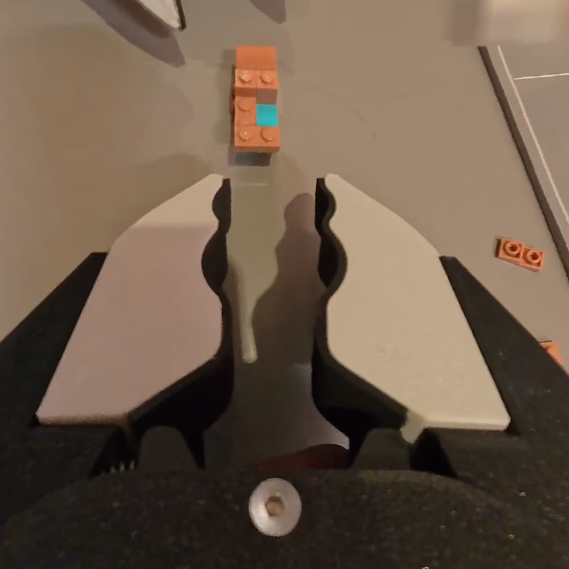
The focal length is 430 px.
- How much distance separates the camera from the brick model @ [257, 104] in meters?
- 0.153 m
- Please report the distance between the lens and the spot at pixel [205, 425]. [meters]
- 0.080 m
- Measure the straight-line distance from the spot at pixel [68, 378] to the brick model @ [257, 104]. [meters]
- 0.120 m
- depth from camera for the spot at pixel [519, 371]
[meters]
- 0.075 m
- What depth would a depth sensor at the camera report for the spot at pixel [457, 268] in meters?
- 0.093 m
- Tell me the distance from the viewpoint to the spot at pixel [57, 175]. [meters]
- 0.156 m
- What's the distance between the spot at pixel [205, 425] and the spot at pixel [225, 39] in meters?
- 0.162 m
